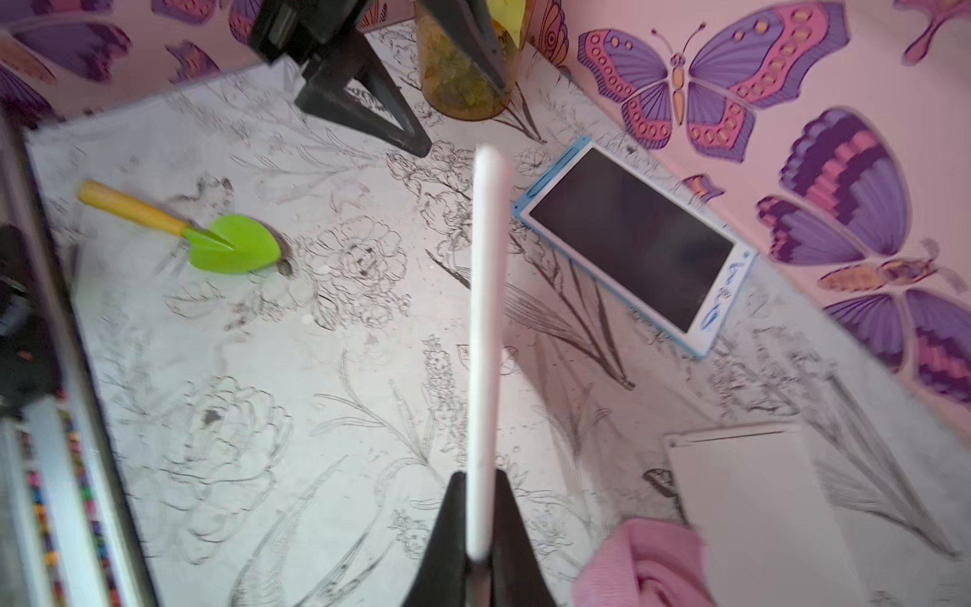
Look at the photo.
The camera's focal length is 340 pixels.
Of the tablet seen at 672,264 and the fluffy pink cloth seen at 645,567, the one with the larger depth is the tablet.
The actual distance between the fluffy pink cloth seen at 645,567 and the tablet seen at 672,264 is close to 0.315 m.
